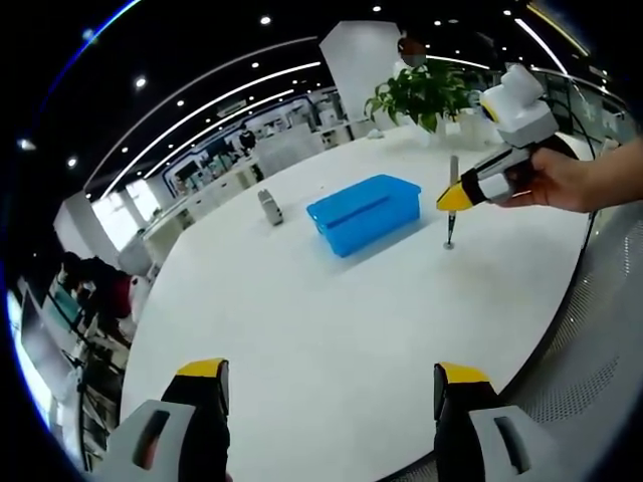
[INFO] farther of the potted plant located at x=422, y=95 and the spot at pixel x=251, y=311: potted plant located at x=422, y=95
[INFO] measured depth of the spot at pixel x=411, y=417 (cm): 13.1
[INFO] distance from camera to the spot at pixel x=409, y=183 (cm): 32.5
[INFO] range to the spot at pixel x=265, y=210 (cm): 45.7
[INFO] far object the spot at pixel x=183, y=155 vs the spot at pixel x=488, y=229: spot at pixel x=183, y=155
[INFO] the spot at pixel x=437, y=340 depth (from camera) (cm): 17.5
